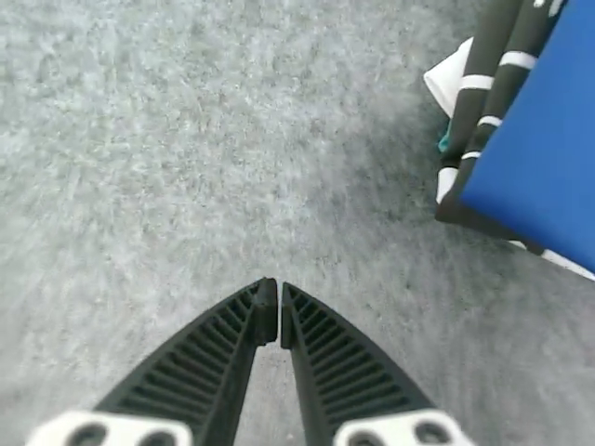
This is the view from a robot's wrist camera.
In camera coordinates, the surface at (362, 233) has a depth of 191 mm.
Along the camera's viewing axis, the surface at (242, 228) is 193 mm out.
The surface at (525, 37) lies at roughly 138 mm from the camera.
